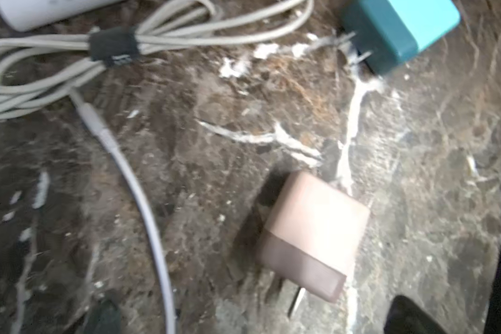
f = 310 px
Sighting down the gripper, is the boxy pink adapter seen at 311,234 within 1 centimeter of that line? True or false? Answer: false
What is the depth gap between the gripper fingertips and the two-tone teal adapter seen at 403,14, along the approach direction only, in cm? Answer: Approximately 11 centimeters.
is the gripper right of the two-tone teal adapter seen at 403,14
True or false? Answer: false
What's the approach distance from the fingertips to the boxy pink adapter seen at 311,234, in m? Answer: 0.05 meters ahead.
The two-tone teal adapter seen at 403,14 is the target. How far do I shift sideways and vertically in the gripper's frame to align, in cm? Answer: The gripper should go 8 centimeters right and 7 centimeters up.
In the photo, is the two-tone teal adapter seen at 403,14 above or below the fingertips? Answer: The two-tone teal adapter seen at 403,14 appears above the fingertips in the photo.
